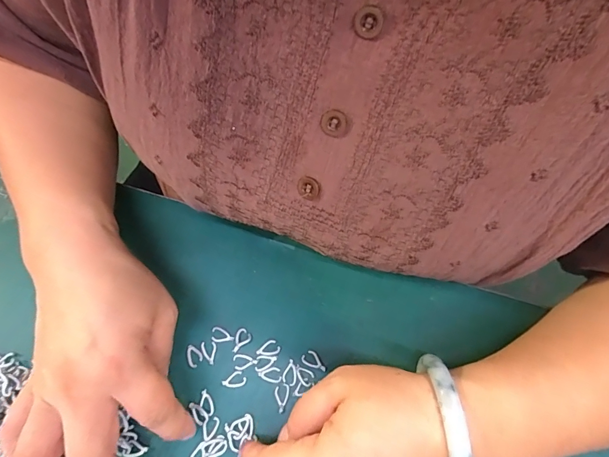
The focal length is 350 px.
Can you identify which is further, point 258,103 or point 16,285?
point 16,285

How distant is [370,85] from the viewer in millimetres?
162

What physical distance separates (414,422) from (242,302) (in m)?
0.139

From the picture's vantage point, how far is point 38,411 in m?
0.177

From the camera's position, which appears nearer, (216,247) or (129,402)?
(129,402)

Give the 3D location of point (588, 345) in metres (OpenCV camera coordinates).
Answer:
(0.150, 0.062, 0.186)

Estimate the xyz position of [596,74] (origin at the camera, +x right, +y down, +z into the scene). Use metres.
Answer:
(0.108, -0.057, 0.131)

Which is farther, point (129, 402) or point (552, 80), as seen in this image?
point (129, 402)

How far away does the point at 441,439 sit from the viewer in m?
0.169

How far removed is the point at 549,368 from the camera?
0.601ft

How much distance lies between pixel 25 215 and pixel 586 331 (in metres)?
0.334

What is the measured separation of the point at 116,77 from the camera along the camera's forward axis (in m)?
0.193

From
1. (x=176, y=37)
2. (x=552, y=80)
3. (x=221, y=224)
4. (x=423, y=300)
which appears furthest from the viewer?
(x=221, y=224)

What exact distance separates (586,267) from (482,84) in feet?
0.517

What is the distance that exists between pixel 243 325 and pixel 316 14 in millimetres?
197

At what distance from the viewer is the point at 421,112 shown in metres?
0.159

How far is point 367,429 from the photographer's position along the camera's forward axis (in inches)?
6.51

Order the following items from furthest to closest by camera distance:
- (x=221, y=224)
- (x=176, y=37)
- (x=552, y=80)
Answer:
(x=221, y=224), (x=176, y=37), (x=552, y=80)

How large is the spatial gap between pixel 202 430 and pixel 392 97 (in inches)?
9.01

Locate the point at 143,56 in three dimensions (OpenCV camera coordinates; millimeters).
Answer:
(-79, -84, 173)

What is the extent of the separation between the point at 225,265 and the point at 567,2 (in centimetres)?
24.0

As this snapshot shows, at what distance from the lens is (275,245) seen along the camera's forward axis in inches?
10.83

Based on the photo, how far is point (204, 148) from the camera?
191 millimetres
